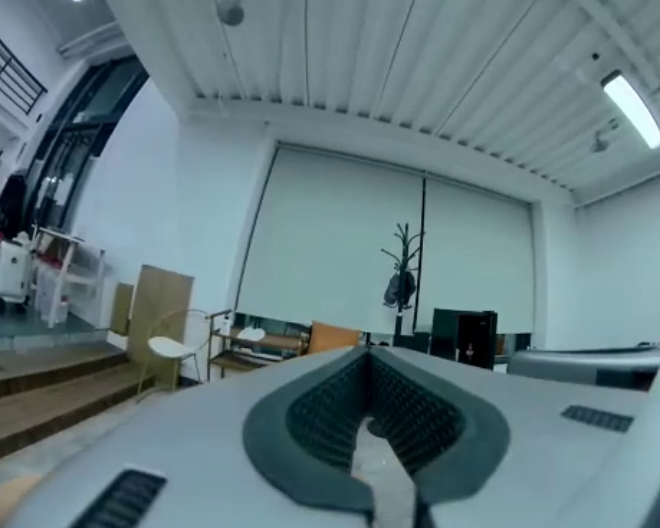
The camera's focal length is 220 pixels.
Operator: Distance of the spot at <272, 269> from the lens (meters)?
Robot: 2.08 meters
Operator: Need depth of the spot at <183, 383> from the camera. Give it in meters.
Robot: 1.72 meters
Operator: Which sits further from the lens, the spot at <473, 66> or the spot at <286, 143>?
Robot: the spot at <286, 143>
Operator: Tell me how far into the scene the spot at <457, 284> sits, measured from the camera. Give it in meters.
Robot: 2.08 meters
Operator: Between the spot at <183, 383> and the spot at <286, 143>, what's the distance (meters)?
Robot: 2.61 meters
